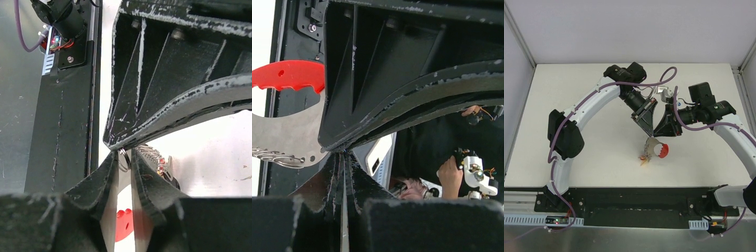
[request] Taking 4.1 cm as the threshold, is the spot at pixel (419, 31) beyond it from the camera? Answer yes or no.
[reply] Yes.
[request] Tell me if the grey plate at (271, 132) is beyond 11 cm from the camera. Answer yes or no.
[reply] Yes.
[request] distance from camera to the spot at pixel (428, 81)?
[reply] 8.1 cm.
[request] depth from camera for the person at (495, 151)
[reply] 98.2 cm.
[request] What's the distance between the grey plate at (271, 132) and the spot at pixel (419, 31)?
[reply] 13.6 cm.
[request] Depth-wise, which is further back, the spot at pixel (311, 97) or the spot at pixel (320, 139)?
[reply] The spot at pixel (311, 97).
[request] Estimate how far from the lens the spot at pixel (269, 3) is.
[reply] 33.3 cm.
